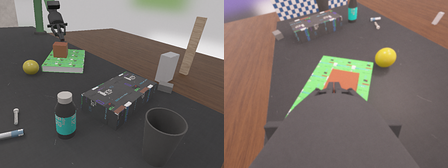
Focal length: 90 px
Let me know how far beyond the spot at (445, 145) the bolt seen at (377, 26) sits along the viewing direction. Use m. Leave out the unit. 0.258
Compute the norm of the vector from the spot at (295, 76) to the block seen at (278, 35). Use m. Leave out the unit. 0.306
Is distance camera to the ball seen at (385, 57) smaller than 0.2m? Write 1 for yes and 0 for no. 0
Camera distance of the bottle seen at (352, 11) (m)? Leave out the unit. 0.456
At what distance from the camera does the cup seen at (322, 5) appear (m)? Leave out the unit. 0.532
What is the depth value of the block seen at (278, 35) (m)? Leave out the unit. 0.458
